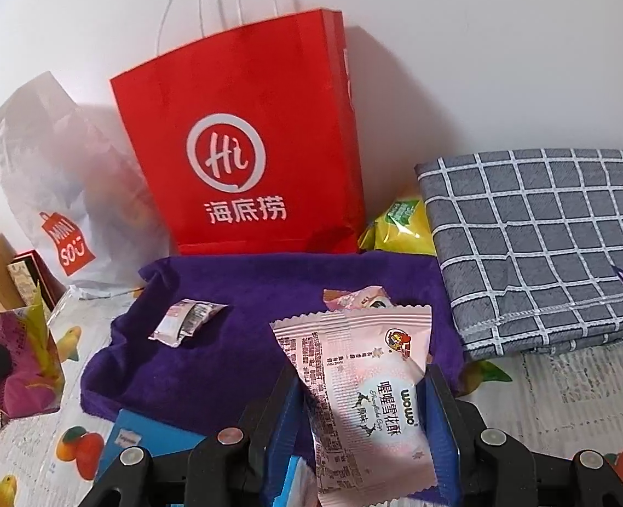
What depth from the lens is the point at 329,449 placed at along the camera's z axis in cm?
9.7

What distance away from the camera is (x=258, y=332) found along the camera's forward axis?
324mm

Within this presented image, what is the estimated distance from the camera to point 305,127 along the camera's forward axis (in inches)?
11.00

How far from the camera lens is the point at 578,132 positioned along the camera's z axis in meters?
0.31

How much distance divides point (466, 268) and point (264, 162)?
0.677 feet

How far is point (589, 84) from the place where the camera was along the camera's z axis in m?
0.27

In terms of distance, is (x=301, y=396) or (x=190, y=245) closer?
(x=301, y=396)

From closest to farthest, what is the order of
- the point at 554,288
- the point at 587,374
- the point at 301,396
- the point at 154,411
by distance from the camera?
the point at 301,396 → the point at 587,374 → the point at 554,288 → the point at 154,411

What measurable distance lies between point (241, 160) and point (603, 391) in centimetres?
38.9

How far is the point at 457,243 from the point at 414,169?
14.6 cm

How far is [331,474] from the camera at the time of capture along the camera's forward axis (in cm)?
9.6

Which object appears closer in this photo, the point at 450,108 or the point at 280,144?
the point at 280,144

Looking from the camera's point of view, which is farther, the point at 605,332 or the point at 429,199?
the point at 429,199

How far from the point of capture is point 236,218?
0.36m

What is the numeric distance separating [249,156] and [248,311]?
157 millimetres

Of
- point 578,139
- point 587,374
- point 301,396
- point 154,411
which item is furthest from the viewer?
point 578,139

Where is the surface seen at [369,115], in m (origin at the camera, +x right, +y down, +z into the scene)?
(0.064, -0.164, 0.371)

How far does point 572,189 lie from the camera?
0.29 metres

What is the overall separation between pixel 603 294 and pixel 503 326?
0.12 metres

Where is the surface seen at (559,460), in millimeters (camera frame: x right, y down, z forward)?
(59, 50, 54)

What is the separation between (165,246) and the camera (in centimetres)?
41.9

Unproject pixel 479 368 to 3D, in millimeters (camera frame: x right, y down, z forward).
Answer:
(137, 93, 240)

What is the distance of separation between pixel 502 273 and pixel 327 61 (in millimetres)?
238
